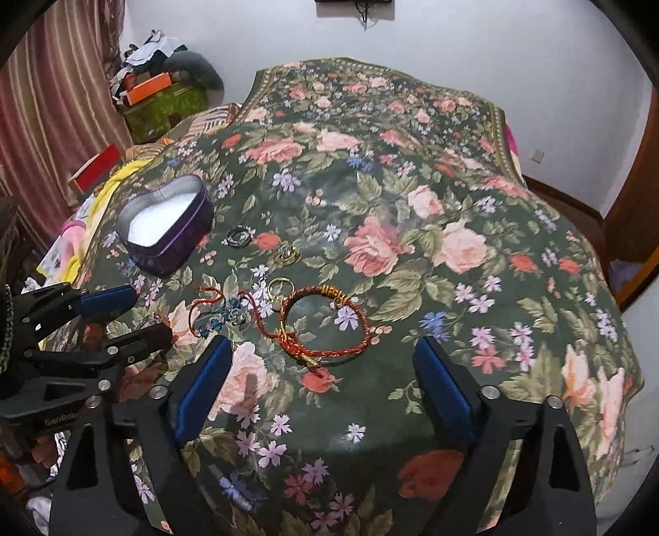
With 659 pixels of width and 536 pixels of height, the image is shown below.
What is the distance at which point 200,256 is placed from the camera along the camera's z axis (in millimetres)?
199

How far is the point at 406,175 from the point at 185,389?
0.24m

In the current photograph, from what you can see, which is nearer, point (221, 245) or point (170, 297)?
point (170, 297)

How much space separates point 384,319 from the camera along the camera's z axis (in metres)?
0.15

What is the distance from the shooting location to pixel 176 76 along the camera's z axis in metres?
1.00

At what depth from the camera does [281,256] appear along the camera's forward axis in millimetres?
203

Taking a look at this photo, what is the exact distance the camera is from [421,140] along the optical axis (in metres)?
0.47

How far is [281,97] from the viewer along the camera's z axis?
52.1cm

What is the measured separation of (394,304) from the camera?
158 mm

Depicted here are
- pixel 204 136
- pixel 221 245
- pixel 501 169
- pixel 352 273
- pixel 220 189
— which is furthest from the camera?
pixel 501 169

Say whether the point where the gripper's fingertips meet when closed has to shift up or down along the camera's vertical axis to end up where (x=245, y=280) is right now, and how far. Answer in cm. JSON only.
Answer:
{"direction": "up", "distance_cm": 3.0}

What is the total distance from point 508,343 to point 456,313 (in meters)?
0.04

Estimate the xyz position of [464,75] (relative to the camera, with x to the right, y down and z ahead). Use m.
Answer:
(0.782, -1.073, 0.904)

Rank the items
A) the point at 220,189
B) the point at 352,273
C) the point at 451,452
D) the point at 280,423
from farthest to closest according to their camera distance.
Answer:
the point at 220,189 > the point at 352,273 > the point at 280,423 > the point at 451,452

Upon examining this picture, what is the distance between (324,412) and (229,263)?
13.1 cm

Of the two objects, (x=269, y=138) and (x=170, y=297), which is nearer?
(x=170, y=297)

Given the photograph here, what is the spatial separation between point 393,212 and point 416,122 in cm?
45.5

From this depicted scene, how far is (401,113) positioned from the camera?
0.50 metres

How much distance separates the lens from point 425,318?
137 mm

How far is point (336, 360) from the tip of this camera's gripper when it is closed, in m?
0.02

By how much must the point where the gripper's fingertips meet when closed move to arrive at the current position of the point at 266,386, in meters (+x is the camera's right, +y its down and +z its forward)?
(-0.033, 0.031, 0.008)

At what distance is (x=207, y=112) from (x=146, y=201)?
100.1 cm

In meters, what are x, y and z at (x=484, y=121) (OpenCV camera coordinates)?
(0.460, -0.427, 0.513)

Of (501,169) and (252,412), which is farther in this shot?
(501,169)

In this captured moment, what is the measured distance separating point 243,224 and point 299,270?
7.6cm

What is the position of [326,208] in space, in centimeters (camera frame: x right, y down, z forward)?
(0.5, -5.6, 21.6)

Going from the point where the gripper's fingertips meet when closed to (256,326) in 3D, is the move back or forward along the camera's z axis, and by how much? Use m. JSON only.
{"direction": "forward", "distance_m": 0.033}
